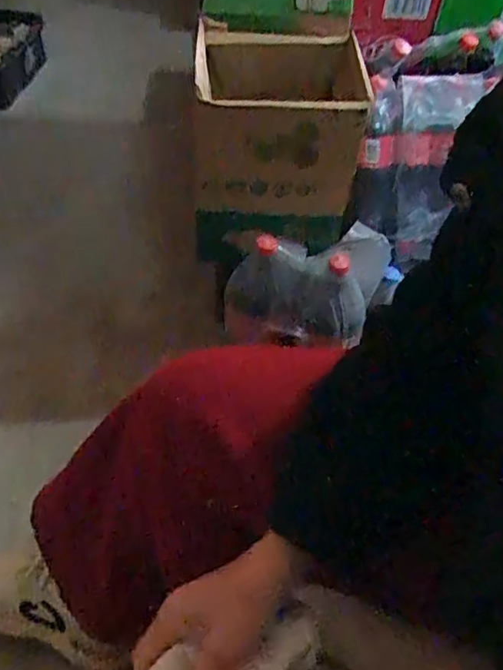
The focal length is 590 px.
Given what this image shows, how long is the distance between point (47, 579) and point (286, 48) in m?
0.75

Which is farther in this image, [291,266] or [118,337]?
[118,337]

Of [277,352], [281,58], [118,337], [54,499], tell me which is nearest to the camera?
[277,352]

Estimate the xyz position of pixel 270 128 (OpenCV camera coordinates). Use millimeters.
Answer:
(24, -258, 733)

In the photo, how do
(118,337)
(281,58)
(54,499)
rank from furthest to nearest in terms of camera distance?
(118,337)
(281,58)
(54,499)

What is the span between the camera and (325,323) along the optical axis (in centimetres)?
84.9

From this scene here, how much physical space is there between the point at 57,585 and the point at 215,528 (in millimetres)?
306

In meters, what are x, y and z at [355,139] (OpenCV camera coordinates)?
(0.139, -0.260, 0.779)

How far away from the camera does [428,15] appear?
1008mm

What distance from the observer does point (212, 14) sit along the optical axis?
812 millimetres

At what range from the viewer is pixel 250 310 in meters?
0.85

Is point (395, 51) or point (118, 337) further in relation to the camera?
point (118, 337)

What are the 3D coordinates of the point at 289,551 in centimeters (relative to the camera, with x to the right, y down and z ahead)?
(2.6, 14.7, 40.9)

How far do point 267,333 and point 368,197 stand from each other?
0.26m

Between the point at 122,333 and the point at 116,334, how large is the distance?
0.040 ft

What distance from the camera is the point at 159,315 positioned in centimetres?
116.8

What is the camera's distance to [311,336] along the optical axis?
2.802 ft

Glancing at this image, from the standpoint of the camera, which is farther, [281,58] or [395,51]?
[395,51]

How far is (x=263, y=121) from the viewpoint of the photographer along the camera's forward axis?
2.366 ft

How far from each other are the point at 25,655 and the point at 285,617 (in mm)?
596

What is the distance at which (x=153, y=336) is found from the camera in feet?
3.94

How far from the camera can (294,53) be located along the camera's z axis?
0.82 metres

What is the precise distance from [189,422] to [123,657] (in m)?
0.41
